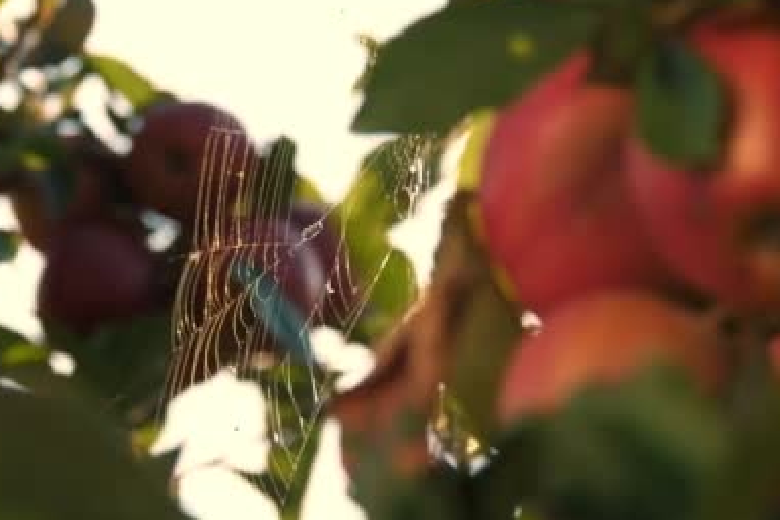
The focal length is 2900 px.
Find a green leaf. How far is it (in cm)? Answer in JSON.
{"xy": [470, 59], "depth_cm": 76.4}
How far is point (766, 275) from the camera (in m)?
0.727
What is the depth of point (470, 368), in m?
0.783
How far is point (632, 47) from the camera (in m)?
0.739
